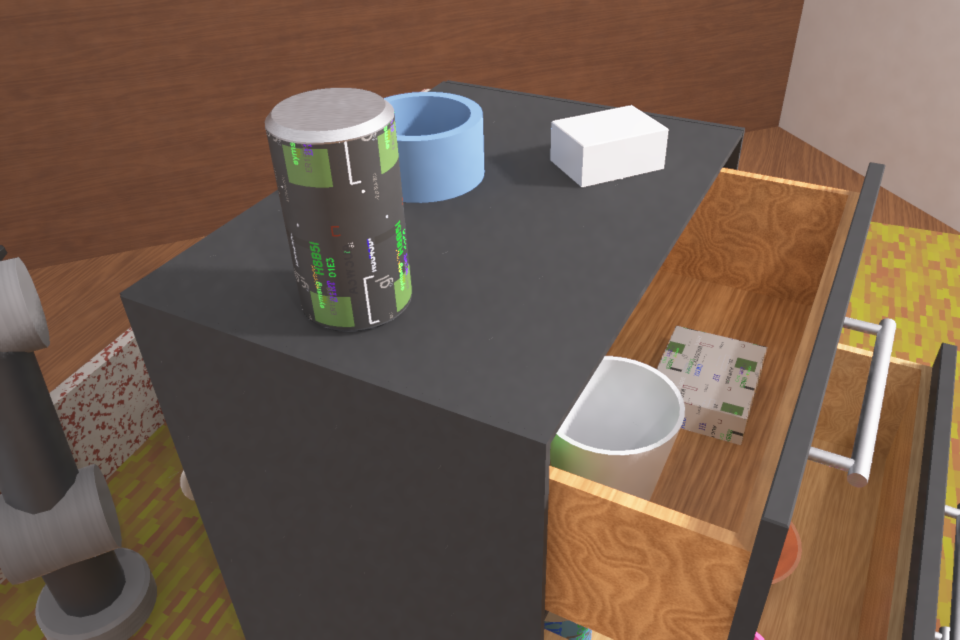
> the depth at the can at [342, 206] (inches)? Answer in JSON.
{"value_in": 15.8}
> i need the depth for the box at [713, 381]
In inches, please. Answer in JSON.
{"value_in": 23.2}
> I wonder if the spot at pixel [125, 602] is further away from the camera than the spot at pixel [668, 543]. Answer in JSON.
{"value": true}
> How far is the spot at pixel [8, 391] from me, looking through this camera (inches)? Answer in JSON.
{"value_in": 26.9}
